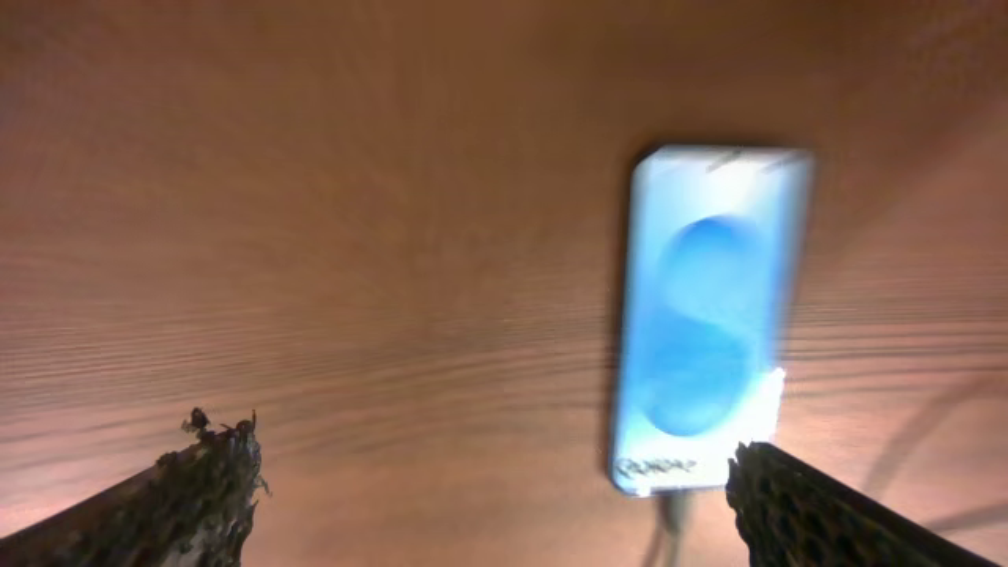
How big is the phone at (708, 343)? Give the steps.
Real span ≈ 16.3 cm
Edge pixels: (697, 487), (724, 147)
Apparent span = √((724 − 697)² + (487 − 147)²) = 341 px
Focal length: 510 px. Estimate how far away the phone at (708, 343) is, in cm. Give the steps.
Depth = focal length × real span / apparent span = 510 × 16.3 / 341 = 24.4 cm
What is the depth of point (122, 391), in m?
0.201
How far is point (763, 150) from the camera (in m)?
0.229
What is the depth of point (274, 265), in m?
0.202
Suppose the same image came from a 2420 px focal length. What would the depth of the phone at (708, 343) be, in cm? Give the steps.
Depth = focal length × real span / apparent span = 2420 × 16.3 / 341 = 115.7 cm
